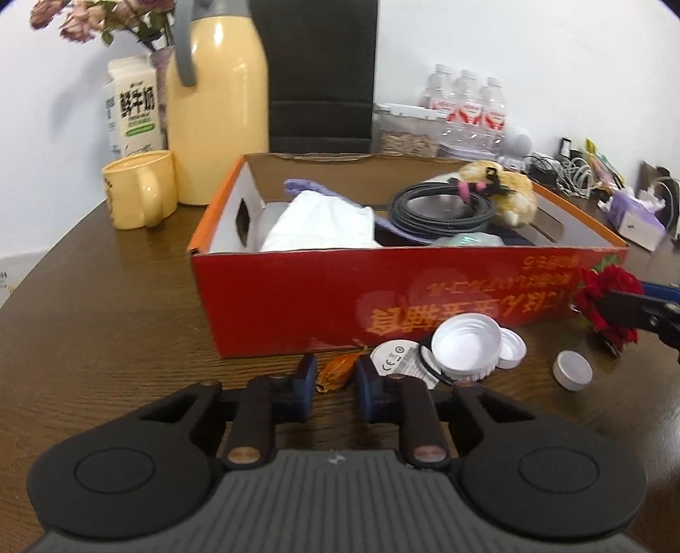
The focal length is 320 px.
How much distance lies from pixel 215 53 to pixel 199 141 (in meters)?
0.112

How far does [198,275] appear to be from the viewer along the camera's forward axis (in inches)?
5.42

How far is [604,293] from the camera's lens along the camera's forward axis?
142 mm

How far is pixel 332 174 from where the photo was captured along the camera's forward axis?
0.343m

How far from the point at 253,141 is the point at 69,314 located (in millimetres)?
294

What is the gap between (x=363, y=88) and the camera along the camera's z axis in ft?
1.444

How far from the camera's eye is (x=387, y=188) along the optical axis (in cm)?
36.4

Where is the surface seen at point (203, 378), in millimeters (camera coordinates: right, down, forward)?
(-76, 53, 163)

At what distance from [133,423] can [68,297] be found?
0.817 feet

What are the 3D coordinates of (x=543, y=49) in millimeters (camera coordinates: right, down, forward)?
(498, -571, 484)

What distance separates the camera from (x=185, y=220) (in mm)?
340

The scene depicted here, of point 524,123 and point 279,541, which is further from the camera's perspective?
point 524,123

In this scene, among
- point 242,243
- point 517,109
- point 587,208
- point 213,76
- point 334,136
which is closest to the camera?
point 242,243

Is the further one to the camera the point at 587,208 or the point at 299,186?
the point at 587,208

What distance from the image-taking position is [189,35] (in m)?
0.228

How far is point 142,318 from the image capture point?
199 mm

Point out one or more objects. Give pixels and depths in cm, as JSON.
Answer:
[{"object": "plush toy", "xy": [507, 200], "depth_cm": 24.6}, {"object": "yellow thermos", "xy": [217, 106], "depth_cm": 31.2}, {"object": "yellow mug", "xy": [140, 192], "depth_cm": 27.3}, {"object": "lone cap", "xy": [572, 370], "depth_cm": 16.0}, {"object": "large white cap", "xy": [466, 347], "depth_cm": 16.4}, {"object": "smaller cap", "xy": [512, 345], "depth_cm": 17.9}]

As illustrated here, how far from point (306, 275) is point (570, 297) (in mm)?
202
